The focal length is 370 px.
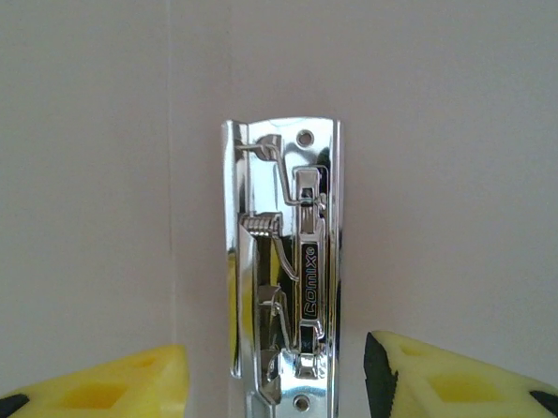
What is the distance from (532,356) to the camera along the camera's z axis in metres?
0.122

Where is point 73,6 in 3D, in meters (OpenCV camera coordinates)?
(-0.068, -0.067, 0.120)

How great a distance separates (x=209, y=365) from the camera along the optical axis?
0.424 ft

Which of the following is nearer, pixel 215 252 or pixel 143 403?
pixel 143 403

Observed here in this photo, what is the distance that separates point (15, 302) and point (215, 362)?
0.077 metres

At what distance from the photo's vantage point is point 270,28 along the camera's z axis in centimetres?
11.7

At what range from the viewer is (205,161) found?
0.401 feet

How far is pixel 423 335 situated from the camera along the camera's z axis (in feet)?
0.405

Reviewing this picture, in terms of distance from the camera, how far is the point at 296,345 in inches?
4.72

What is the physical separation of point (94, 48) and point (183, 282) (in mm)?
84

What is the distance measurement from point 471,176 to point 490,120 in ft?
0.060

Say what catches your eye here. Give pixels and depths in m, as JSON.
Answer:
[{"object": "pale inner card", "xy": [462, 157], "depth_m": 0.118}]

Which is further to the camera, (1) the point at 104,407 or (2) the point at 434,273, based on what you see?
(2) the point at 434,273

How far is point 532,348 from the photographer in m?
0.122

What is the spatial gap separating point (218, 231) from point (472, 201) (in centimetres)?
8.3

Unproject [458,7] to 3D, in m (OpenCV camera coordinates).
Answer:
(0.055, -0.061, 0.114)

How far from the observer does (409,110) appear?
117 mm
